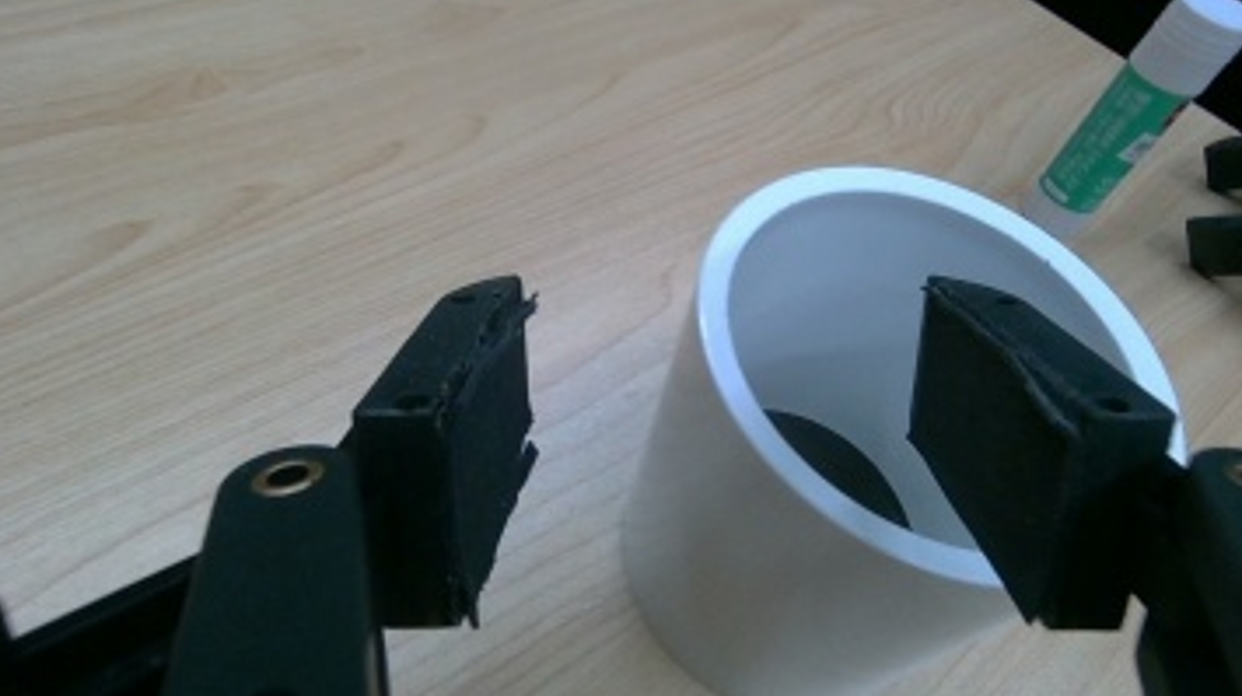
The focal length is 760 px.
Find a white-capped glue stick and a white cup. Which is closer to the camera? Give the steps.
White-capped glue stick: pixel (1205, 26), depth: about 23.7 cm
White cup: pixel (802, 596), depth: about 12.6 cm
Comparison: 12.6 < 23.7
Closer: white cup
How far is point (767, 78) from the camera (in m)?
0.341
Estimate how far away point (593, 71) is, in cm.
32.2
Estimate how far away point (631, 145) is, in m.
0.295
